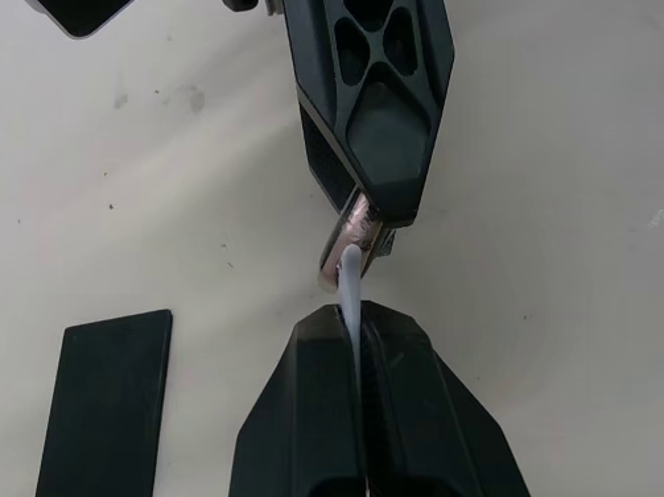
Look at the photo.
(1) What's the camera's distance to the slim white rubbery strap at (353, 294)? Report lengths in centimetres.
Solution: 8.8
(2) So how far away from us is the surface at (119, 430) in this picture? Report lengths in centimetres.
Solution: 19.4
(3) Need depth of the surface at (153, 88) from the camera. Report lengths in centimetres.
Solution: 28.8
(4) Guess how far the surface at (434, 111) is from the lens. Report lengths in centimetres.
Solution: 9.3
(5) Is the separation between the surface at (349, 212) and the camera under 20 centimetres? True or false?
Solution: true
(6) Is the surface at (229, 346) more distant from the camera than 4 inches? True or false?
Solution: true
